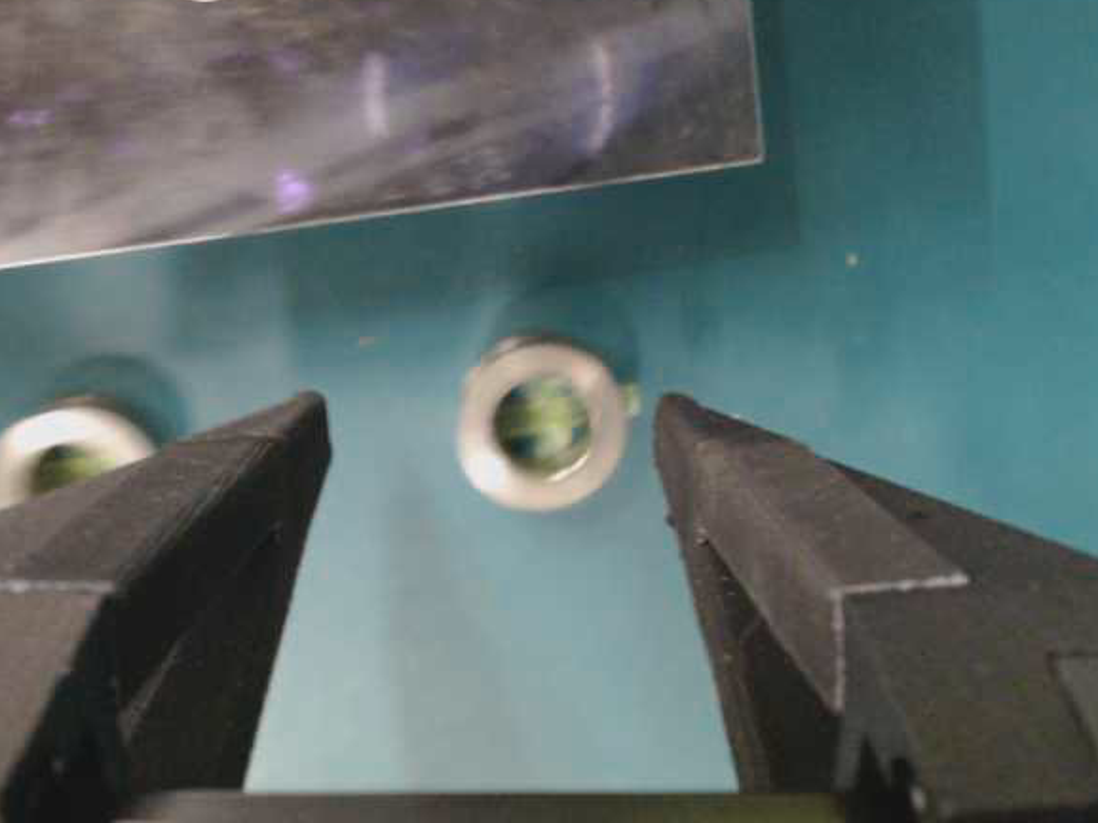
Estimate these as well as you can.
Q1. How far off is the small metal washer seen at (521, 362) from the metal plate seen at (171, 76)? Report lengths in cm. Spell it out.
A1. six centimetres

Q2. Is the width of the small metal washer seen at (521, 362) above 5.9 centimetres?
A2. no

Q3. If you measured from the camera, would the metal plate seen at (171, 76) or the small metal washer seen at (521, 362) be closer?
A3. the metal plate

